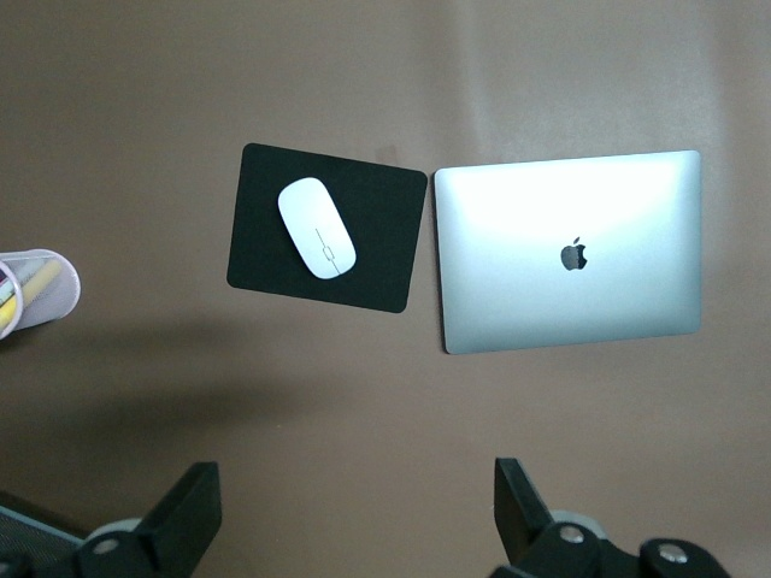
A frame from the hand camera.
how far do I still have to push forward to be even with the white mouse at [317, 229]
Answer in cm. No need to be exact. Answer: Roughly 35 cm
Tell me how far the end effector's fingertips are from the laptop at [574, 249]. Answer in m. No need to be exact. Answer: Roughly 0.44 m
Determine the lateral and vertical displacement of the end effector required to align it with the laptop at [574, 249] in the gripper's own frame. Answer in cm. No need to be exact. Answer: Right: 22 cm / up: 8 cm
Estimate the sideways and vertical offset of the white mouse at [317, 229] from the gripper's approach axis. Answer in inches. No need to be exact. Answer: Left: 3 in / up: 4 in
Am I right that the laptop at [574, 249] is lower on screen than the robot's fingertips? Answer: No
